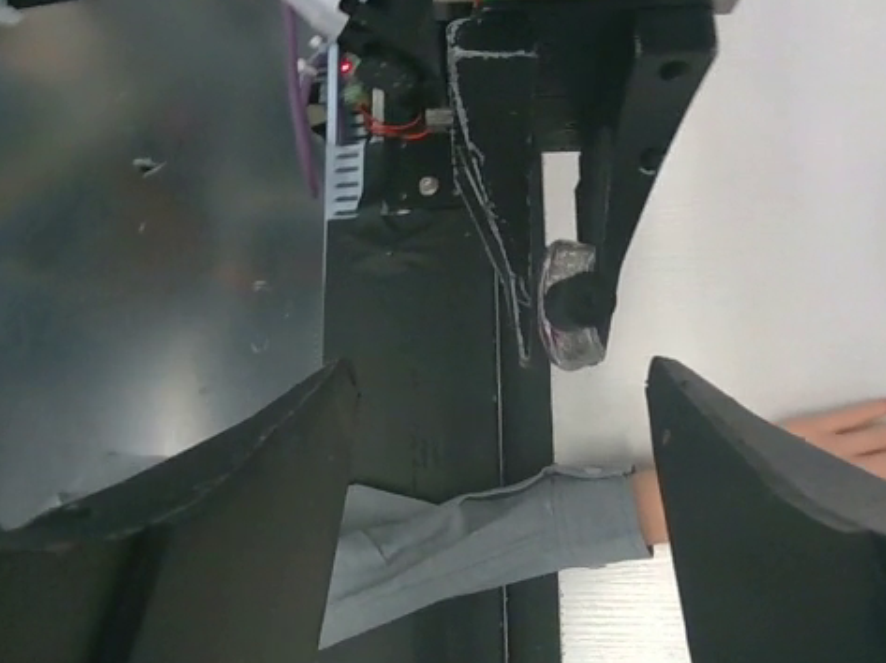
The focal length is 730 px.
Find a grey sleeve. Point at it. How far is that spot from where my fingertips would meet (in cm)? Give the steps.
Where the fingertips would meet: pixel (501, 378), depth ≈ 14.9 cm
Grey sleeve: pixel (570, 517), depth ≈ 43.8 cm
Ahead = object depth − fingertip depth = 43.8 − 14.9 = 28.9 cm
Right of the fingertips ≈ 3.9 cm
Down from the fingertips ≈ 11.8 cm
Straight-line distance = √(ahead² + right² + down²) = √(28.9² + 3.9² + 11.8²) = 31.5 cm
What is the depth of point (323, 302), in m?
0.540
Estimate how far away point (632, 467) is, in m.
0.466
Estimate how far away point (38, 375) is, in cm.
56.3
